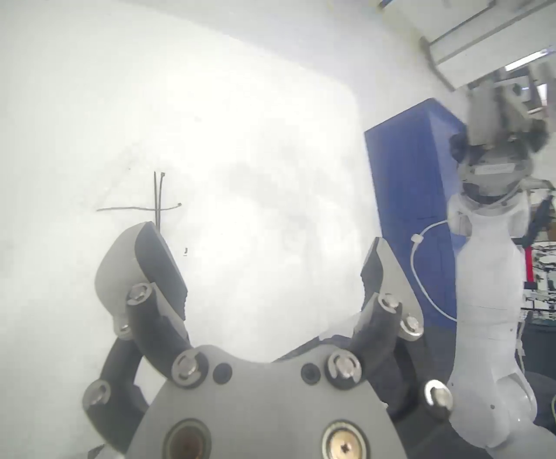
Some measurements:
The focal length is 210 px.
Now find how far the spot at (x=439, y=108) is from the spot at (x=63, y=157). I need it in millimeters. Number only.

842

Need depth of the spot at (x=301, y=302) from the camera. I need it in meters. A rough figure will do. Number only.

0.40

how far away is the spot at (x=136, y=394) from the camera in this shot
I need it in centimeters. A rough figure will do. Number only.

7

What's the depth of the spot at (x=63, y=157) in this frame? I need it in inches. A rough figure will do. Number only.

9

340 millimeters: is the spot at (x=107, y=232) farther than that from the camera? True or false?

False

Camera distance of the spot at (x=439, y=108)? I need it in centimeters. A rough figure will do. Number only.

56

